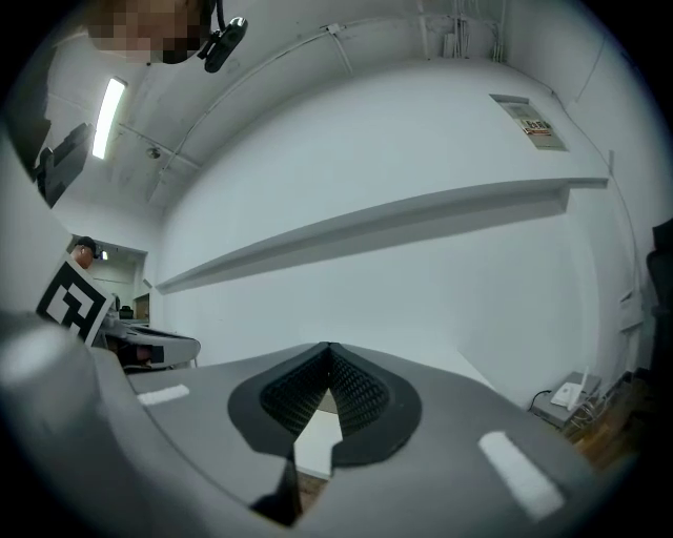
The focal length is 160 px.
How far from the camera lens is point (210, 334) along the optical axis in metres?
1.285

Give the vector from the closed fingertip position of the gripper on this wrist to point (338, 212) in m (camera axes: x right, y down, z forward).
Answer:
(0.026, -0.316, 0.661)

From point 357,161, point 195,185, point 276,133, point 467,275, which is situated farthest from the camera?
point 195,185

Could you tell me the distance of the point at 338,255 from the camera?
907 millimetres

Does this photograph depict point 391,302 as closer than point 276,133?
Yes

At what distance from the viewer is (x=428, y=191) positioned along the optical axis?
0.619 metres

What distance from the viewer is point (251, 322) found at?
1.083 m

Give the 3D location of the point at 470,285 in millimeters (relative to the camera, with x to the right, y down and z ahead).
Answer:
(658, 96, 629)

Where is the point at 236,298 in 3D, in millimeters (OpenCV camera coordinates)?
(-813, 278, 1183)

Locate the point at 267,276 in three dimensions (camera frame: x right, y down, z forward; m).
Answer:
(-0.474, 0.081, 1.081)

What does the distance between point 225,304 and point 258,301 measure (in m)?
0.442

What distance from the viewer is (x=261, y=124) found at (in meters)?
1.255

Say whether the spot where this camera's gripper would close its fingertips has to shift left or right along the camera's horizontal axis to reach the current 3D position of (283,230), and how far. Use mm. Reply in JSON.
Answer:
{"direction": "left", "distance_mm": 286}

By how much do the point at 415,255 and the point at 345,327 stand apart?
52.5cm

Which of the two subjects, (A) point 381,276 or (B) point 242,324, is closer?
(A) point 381,276

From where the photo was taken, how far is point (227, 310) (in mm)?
1211

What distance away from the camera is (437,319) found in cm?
66.2

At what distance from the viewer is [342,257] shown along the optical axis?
2.939ft

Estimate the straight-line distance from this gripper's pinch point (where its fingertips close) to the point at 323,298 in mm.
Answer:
806

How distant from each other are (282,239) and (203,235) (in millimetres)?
998

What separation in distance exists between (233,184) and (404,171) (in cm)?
136.9

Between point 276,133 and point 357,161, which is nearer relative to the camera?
point 357,161

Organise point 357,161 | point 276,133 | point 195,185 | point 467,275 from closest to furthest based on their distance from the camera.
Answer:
point 467,275 → point 357,161 → point 276,133 → point 195,185

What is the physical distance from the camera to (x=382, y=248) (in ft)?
2.693

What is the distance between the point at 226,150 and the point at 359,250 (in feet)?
6.626

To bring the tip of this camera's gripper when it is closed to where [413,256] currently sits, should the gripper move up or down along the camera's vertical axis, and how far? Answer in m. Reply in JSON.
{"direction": "up", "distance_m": 0.096}

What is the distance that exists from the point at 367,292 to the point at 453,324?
0.458 metres
